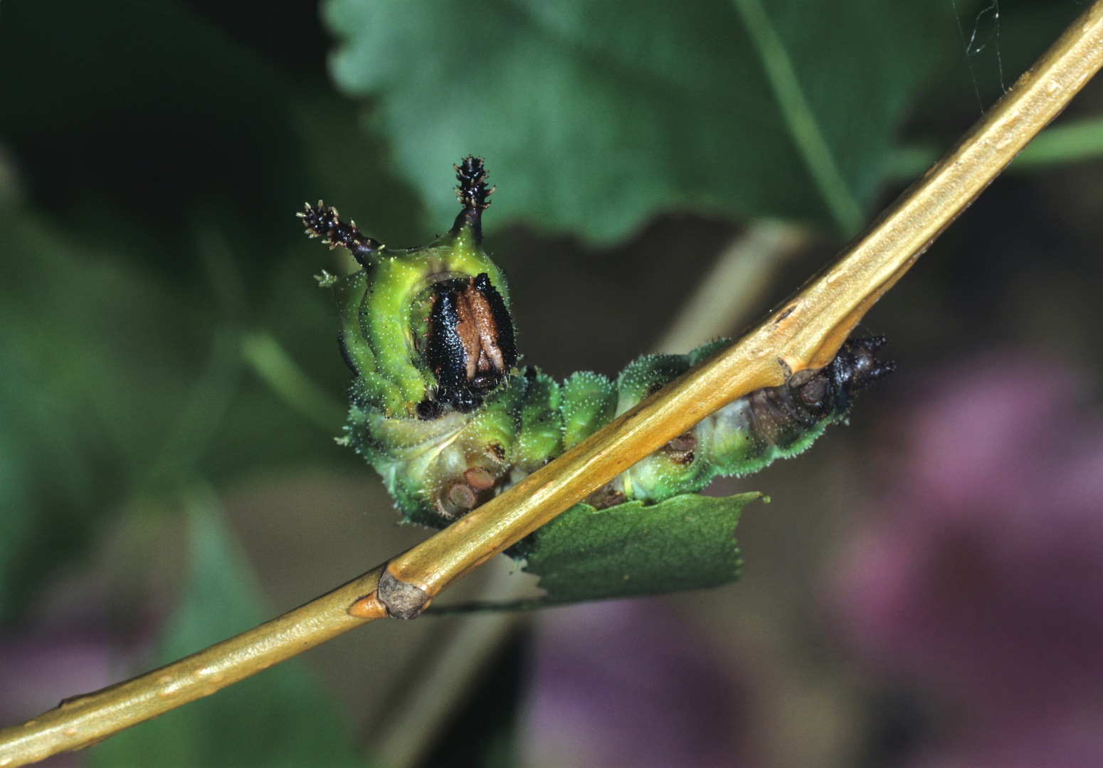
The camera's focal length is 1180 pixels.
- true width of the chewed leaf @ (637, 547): 0.5 cm
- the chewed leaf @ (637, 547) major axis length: 1.2 cm
